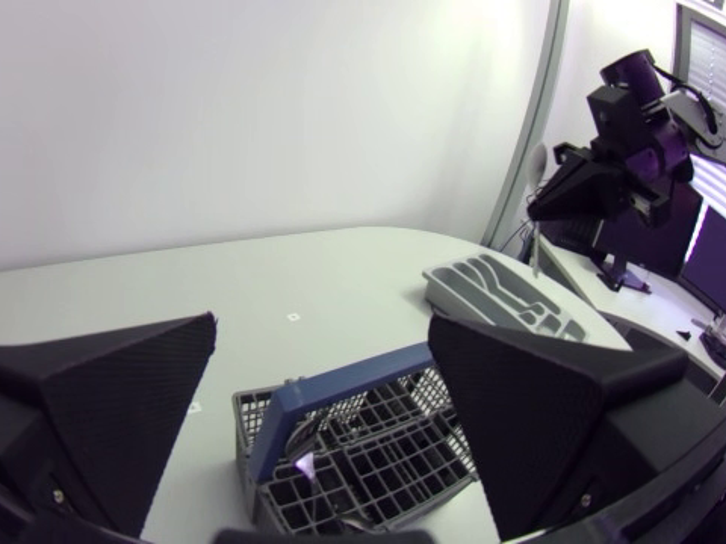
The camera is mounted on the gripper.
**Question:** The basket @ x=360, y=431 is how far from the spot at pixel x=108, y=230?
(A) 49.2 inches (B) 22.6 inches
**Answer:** B

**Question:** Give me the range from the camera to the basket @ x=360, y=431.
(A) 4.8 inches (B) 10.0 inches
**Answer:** B

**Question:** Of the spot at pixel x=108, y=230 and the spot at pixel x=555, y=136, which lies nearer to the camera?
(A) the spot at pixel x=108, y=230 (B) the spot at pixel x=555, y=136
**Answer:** A

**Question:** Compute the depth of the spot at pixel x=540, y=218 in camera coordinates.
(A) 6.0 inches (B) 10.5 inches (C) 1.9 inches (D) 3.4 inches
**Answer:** B

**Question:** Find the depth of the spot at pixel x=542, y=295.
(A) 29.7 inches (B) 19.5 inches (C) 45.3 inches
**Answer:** A

